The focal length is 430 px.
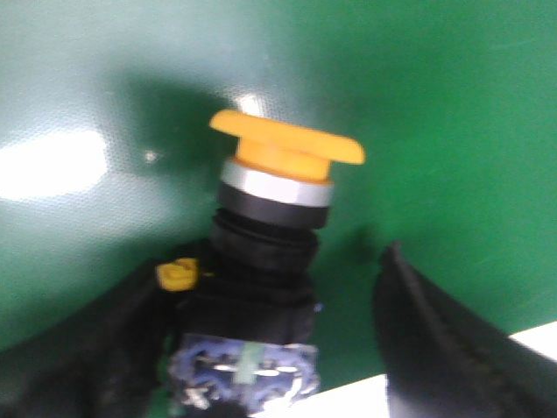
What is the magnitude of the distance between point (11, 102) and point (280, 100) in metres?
0.07

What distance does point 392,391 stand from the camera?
101 mm

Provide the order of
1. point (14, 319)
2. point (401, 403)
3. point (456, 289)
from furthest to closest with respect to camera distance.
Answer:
1. point (456, 289)
2. point (14, 319)
3. point (401, 403)

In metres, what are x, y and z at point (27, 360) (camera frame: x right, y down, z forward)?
(-0.040, 0.024, 0.071)

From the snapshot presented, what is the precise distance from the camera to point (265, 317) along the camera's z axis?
0.327 ft

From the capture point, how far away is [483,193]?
0.14 meters

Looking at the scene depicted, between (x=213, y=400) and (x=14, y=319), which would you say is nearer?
(x=213, y=400)

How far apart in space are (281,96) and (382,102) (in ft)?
0.11

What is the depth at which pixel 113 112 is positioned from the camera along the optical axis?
0.394ft

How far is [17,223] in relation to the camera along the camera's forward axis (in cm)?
12.1

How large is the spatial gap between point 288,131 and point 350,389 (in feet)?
0.32

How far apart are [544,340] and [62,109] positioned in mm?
176

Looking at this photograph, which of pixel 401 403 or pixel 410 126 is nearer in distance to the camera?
pixel 401 403

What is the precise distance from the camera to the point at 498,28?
13.7cm

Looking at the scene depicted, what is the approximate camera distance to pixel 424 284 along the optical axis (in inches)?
3.87

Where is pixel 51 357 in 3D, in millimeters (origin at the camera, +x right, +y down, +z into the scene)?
(-37, 24, 72)

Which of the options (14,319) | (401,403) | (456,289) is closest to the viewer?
(401,403)

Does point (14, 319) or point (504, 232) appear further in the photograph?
point (504, 232)

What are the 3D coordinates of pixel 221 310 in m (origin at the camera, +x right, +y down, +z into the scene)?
(-0.013, 0.023, 0.098)

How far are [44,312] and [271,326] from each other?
0.07 m

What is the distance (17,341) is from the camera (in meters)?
0.13

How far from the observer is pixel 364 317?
5.69 inches

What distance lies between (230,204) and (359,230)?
5.4 cm
